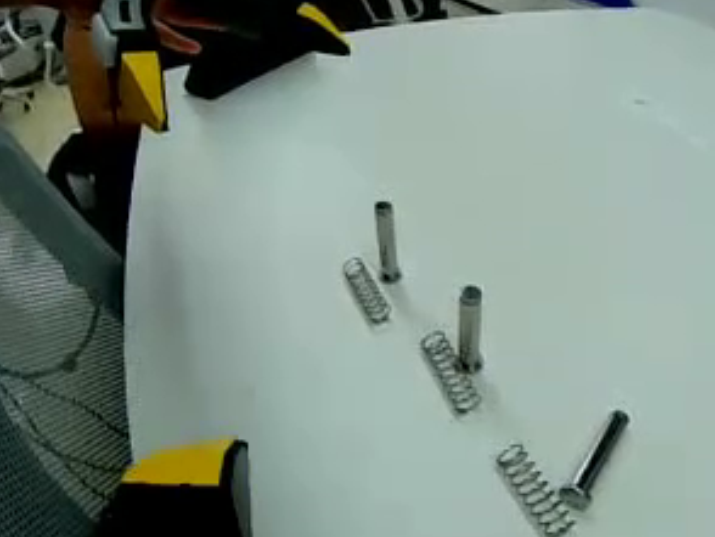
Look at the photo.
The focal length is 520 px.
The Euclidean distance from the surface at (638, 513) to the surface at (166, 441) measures 25 centimetres.
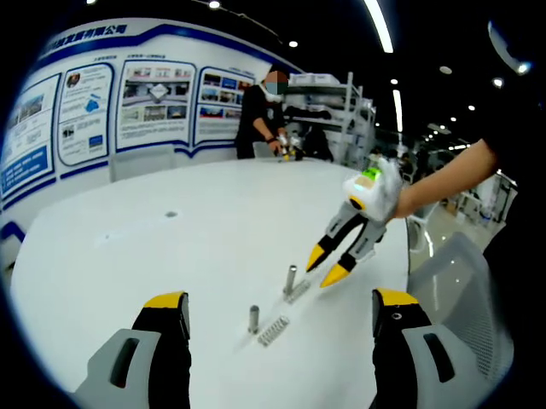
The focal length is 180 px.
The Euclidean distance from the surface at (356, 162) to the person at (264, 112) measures 239 centimetres.
